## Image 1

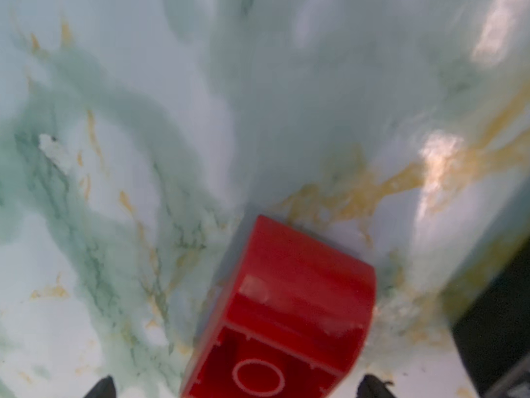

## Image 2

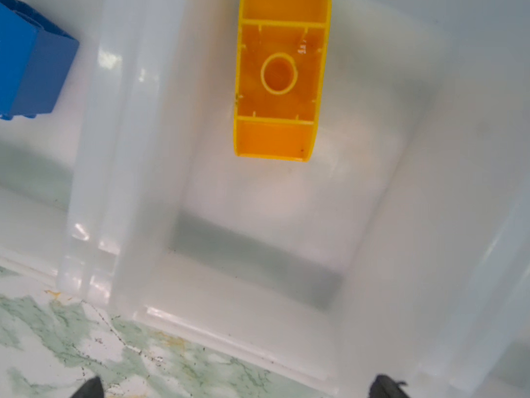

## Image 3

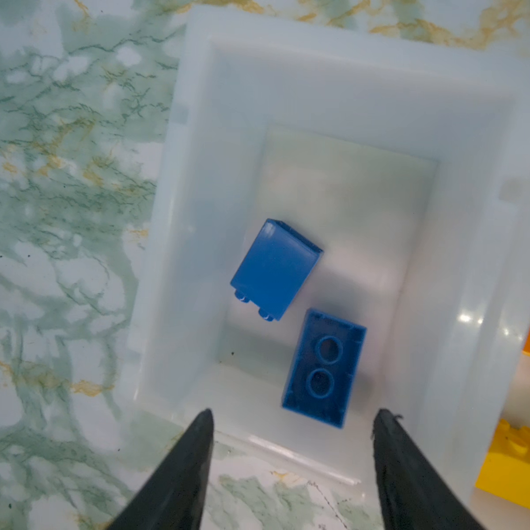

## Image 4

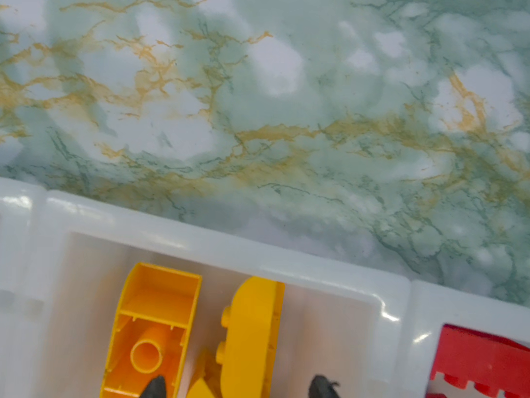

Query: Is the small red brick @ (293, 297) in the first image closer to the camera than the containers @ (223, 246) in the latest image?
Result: Yes.
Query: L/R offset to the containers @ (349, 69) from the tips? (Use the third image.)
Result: 2.0 cm right.
